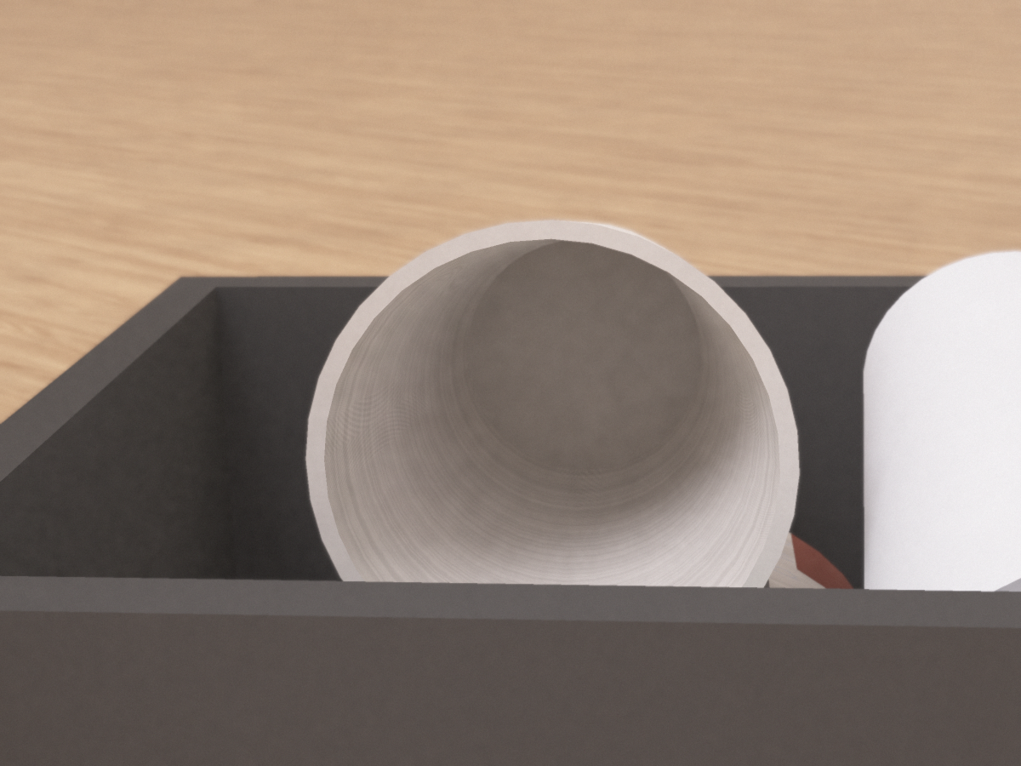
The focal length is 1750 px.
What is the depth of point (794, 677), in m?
0.223
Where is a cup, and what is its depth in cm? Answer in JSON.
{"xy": [552, 420], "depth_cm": 37.2}
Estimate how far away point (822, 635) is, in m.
0.221
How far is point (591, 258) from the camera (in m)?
0.364
